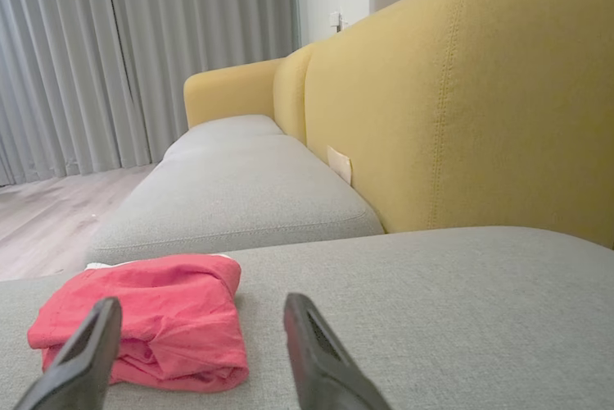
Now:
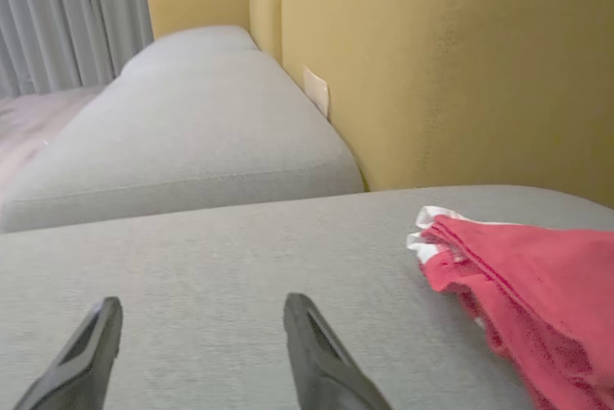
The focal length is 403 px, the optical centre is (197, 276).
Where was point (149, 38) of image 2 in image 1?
[183, 127]
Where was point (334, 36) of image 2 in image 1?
[353, 121]
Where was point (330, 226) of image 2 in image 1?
[362, 251]
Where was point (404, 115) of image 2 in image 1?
[414, 177]
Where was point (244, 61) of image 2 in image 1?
[274, 143]
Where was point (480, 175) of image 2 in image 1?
[480, 222]
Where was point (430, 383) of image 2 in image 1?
[437, 328]
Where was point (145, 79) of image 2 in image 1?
[191, 158]
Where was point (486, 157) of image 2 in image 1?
[483, 207]
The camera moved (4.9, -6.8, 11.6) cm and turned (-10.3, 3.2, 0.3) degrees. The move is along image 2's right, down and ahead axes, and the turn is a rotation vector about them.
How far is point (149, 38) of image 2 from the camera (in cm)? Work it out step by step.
Same point in image 1: (183, 127)
Lens distortion: small
With the camera's turn undone = (183, 127) rotated by (10.3, -3.2, -0.3) degrees = (157, 37)
Disparity in x = 157 - 149 = 8 px, too small to triangulate
Estimated depth: about 335.5 cm
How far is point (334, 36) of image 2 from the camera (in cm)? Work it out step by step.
Same point in image 1: (353, 121)
Lens distortion: small
With the camera's turn undone = (353, 121) rotated by (10.3, -3.2, -0.3) degrees = (339, 34)
Disparity in x = 339 - 334 = 5 px, too small to triangulate
Estimated depth: about 73.0 cm
